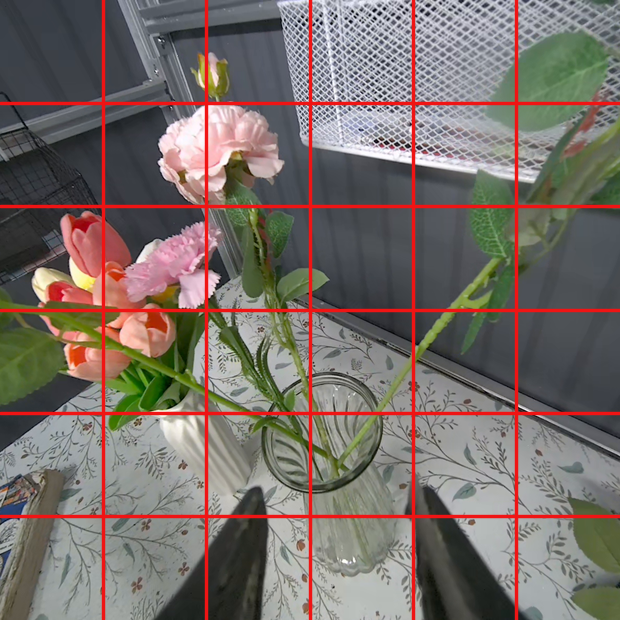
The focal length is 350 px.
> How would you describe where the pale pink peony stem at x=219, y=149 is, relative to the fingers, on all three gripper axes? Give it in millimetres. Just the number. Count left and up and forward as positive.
(+92, +70, +208)
